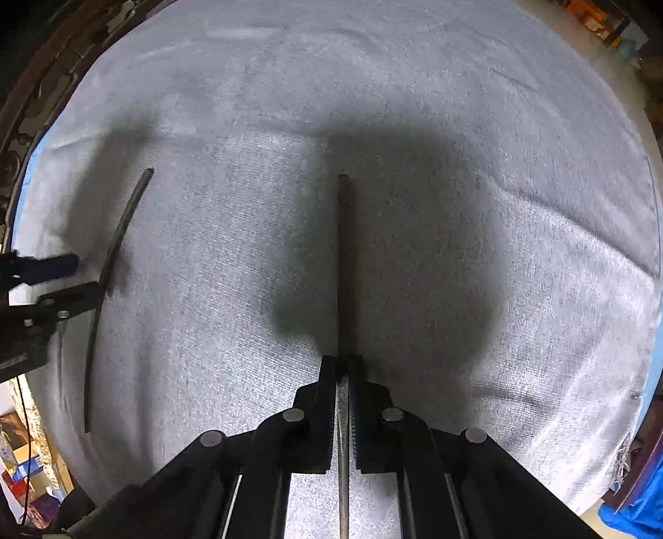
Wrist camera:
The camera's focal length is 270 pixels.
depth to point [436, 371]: 12.3 centimetres
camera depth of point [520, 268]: 12.3 centimetres
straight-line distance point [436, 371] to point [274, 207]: 12.2 centimetres
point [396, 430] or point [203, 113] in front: point [396, 430]
